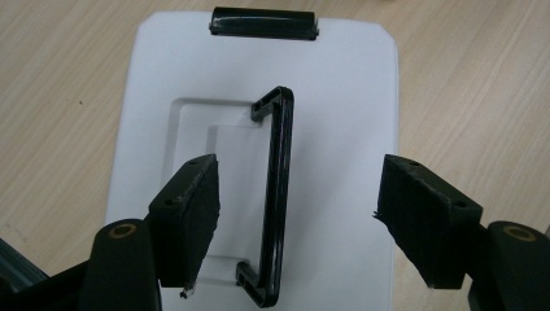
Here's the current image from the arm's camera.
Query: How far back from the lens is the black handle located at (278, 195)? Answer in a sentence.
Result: From the viewpoint of this photo, the black handle located at (278, 195) is 128 mm away.
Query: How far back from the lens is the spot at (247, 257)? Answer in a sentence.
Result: From the viewpoint of this photo, the spot at (247, 257) is 166 mm away.
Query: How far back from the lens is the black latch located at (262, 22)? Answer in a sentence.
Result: From the viewpoint of this photo, the black latch located at (262, 22) is 180 mm away.
